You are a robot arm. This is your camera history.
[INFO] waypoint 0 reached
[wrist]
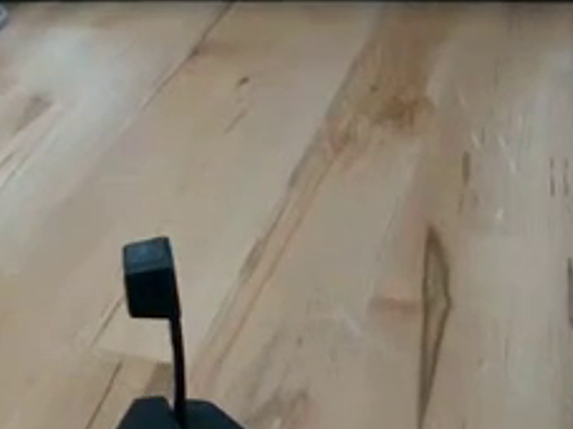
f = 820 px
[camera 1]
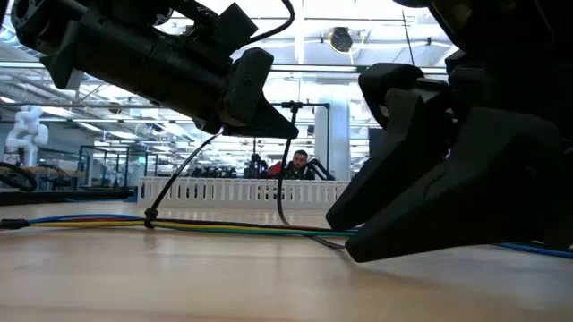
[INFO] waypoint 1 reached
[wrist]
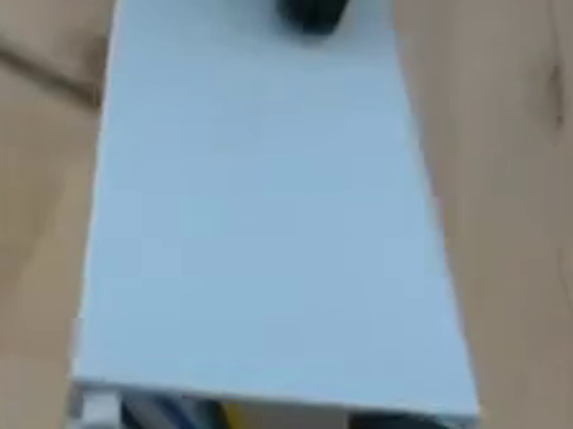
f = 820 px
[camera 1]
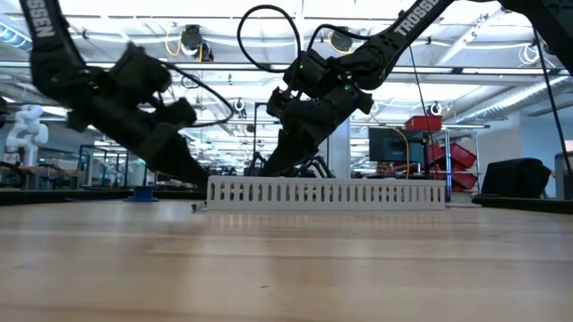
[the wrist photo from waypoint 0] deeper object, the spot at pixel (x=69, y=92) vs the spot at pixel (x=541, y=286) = the spot at pixel (x=69, y=92)
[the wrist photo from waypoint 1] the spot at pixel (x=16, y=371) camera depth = 14.4 cm
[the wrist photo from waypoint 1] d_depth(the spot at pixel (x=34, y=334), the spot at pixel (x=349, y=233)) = 2.4 cm
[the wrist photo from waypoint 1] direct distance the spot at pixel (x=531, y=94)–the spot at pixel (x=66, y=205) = 12.6 cm
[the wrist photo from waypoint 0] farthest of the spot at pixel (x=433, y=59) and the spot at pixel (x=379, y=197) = the spot at pixel (x=433, y=59)
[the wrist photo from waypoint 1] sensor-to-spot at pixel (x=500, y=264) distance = 19.0 cm
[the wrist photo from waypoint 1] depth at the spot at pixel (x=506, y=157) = 21.3 cm
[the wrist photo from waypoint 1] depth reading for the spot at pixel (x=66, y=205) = 17.3 cm
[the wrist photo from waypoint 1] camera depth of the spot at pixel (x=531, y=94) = 23.1 cm
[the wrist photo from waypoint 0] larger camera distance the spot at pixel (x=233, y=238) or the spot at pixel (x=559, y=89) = the spot at pixel (x=559, y=89)
